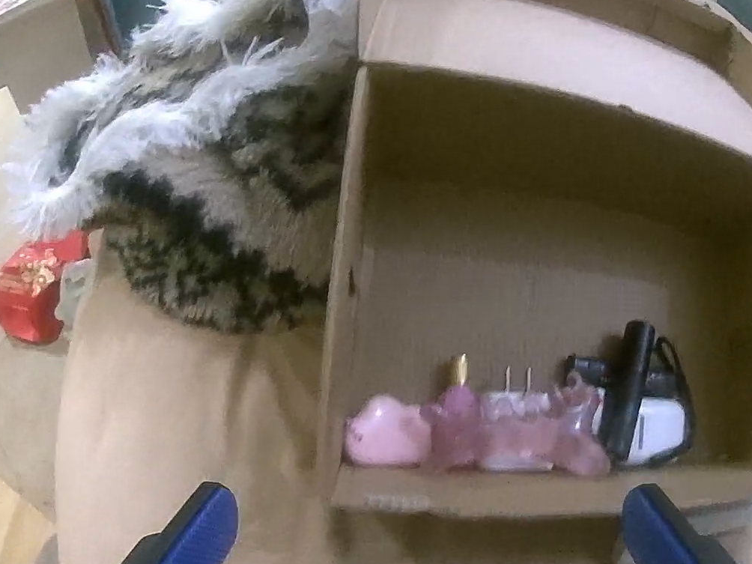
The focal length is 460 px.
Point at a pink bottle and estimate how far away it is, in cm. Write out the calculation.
Location: (453, 416)
Edges: (421, 414), (479, 410)
Span in the image = √((479 - 421)² + (414 - 410)²) = 58 px
Actual span ≈ 3.0 cm
Distance from the camera = focal length · actual span / span in the image = 460 · 3.0 / 58 = 23.8 cm
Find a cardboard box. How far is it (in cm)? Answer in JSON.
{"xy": [574, 153], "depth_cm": 23.1}
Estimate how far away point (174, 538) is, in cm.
8.0
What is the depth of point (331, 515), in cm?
22.9
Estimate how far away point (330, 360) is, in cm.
15.7
